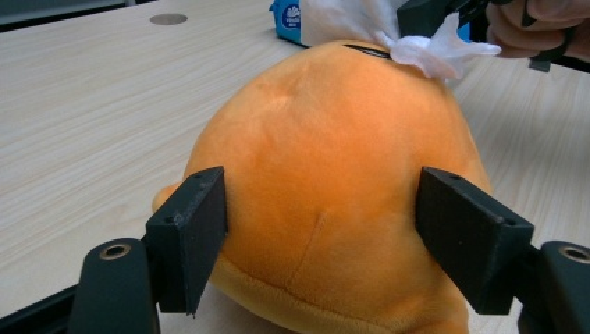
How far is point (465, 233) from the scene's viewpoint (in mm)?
74

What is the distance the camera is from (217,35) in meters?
0.382

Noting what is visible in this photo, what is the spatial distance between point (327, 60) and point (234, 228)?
6.5 cm

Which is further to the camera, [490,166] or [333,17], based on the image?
[490,166]

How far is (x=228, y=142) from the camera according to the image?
100mm

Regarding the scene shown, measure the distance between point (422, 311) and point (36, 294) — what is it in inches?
6.77

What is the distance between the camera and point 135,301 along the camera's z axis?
1.95 inches

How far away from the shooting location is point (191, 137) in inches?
9.24

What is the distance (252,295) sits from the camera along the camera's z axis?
9.2 centimetres

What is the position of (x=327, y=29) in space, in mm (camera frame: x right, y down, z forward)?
(16, -66, 144)

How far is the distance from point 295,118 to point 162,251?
54mm

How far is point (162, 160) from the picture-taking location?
0.704 ft

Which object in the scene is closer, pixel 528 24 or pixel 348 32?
pixel 348 32

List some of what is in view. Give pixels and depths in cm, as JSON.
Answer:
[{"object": "plush", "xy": [327, 160], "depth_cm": 9.0}]

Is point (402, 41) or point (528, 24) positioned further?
point (528, 24)

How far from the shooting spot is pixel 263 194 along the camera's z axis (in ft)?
0.303

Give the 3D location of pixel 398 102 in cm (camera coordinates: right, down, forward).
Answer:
(3.3, -2.1, 9.7)
